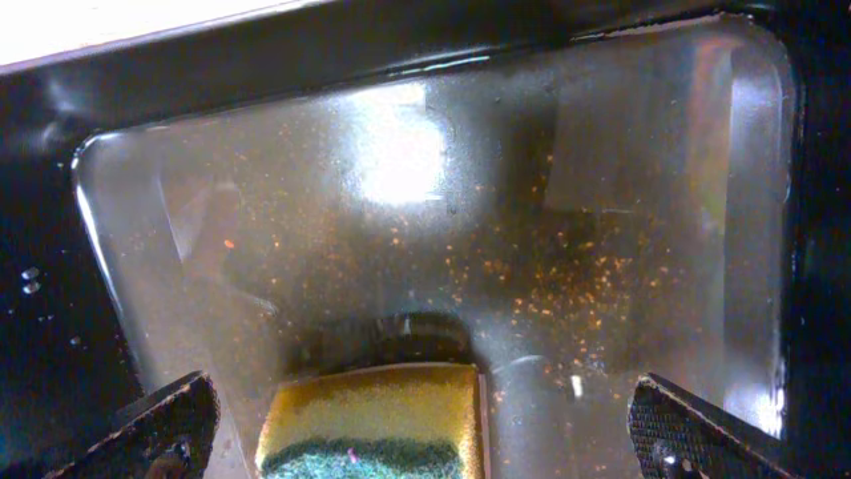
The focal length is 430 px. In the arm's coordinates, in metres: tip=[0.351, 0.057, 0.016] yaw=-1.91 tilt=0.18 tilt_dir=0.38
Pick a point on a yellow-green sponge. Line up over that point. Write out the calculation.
Yellow-green sponge: at (374, 425)
Going straight down, the gripper lands at: (428, 359)
Error right in the image ≈ -0.012 m
Error up in the image ≈ -0.009 m
Image right, in the arm's axes = (cos(yaw), sin(yaw)) = (cos(-1.91), sin(-1.91)) = (-0.333, -0.943)
Image up, in the arm's axes = (-sin(yaw), cos(yaw)) = (0.943, -0.333)
Move = error right × image right + error up × image up = -0.012 × (-0.333, -0.943) + (-0.009) × (0.943, -0.333) = (-0.004, 0.014) m
Goal = tip + move = (0.351, 0.057) + (-0.004, 0.014) = (0.347, 0.071) m
Length of the move = √((-0.004)² + 0.014²) = 0.015 m
Lined up before the move (within 0.02 m)? 0.015 < 0.02, so yes
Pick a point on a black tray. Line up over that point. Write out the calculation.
Black tray: at (426, 200)
Going straight down, the gripper lands at: (428, 359)
Error right in the image ≈ -0.002 m
Error up in the image ≈ 0.039 m
Image right, in the arm's axes = (cos(yaw), sin(yaw)) = (cos(-1.91), sin(-1.91)) = (-0.333, -0.943)
Image up, in the arm's axes = (-sin(yaw), cos(yaw)) = (0.943, -0.333)
Move = error right × image right + error up × image up = -0.002 × (-0.333, -0.943) + 0.039 × (0.943, -0.333) = (0.037, -0.011) m
Goal = tip + move = (0.351, 0.057) + (0.037, -0.011) = (0.388, 0.046) m
Length of the move = √(0.037² + (-0.011)²) = 0.039 m
Lined up before the move (within 0.02 m)? 0.039 ≥ 0.02, so no
